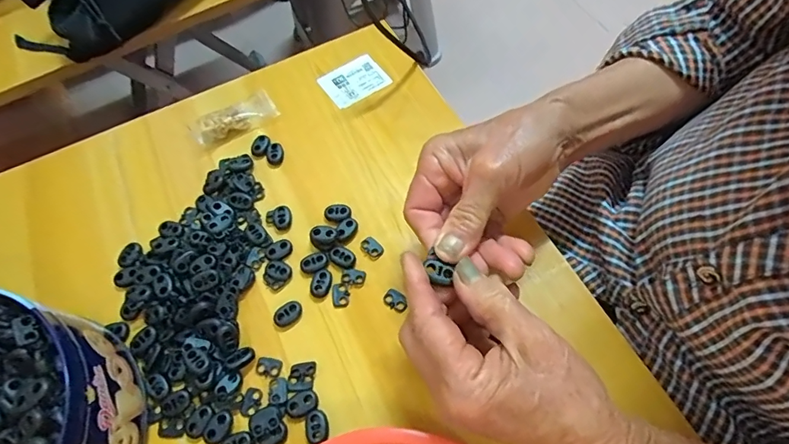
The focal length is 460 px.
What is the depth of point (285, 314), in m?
0.339
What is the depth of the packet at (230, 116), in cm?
43.4
